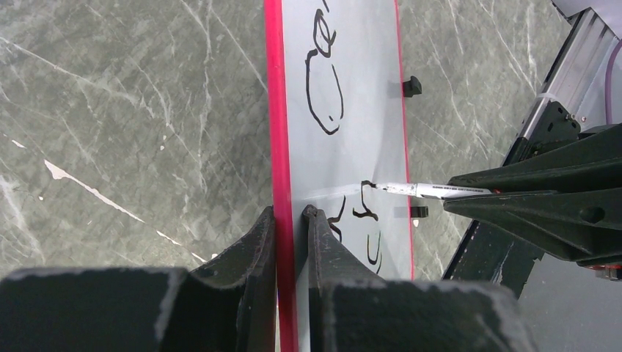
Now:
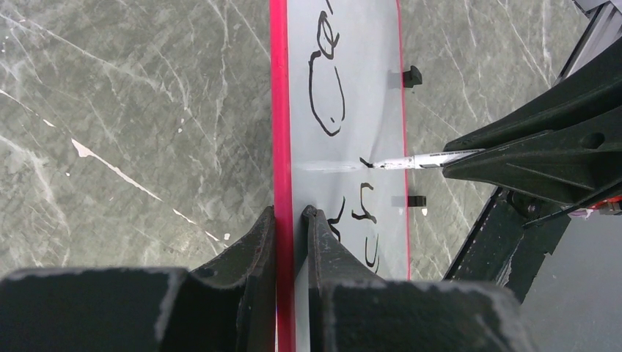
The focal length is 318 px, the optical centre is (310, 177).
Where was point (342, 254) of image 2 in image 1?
on the gripper
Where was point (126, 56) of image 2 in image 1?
[102, 71]
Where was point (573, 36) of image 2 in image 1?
[556, 42]
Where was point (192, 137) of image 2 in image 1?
[175, 154]
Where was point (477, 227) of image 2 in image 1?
[468, 236]
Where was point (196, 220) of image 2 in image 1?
[182, 241]
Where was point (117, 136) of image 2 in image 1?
[95, 155]
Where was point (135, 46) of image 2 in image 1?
[111, 60]
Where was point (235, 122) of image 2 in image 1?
[220, 138]
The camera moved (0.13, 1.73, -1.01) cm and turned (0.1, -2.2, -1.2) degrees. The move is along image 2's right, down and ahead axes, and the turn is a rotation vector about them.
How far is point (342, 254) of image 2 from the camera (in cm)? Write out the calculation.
Match in image 1: it moves with the camera, so can't triangulate
Depth ≈ 9.0 cm
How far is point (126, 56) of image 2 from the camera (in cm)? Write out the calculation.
Match in image 1: (102, 71)
Lens distortion: small
With the camera's turn undone = (102, 71) rotated by (-0.1, 2.2, 1.2) degrees = (121, 70)
Disparity in y = 70 − 56 = 14 px
Pixels from centre = 70 − 177 = -107 px
Depth = (focal length × move down − pixels from centre × move ahead) ÷ disparity = (318 × 1.73 − (-107) × (-1.01)) ÷ 14 = (550.14 − 108.07) ÷ 14 = 442.07 ÷ 14 = 31.6 cm
